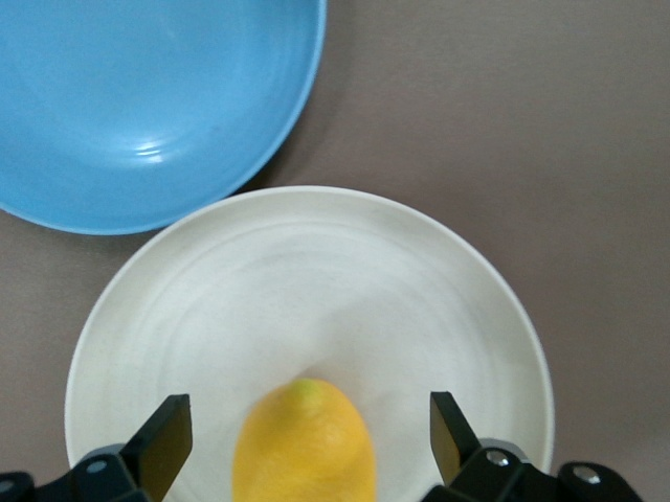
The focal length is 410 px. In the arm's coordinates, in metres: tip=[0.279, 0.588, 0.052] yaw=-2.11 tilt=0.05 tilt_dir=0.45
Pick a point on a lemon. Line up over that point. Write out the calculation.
Lemon: pixel (306, 442)
Spot straight below the gripper: (318, 363)
Error right in the picture ≈ -0.004 m
Error up in the picture ≈ -0.022 m
Picture right, in the arm's axes = (cos(yaw), sin(yaw)) = (cos(-2.11), sin(-2.11)) = (-0.513, -0.858)
Picture up, in the arm's axes = (-sin(yaw), cos(yaw)) = (0.858, -0.513)
Move = error right × picture right + error up × picture up = -0.004 × (-0.513, -0.858) + (-0.022) × (0.858, -0.513) = (-0.017, 0.015) m
Target = tip + move = (0.279, 0.588) + (-0.017, 0.015) = (0.262, 0.603) m
Length of the move = √((-0.017)² + 0.015²) = 0.023 m
Lined up to begin with (within 0.02 m)? 0.023 ≥ 0.02, so no
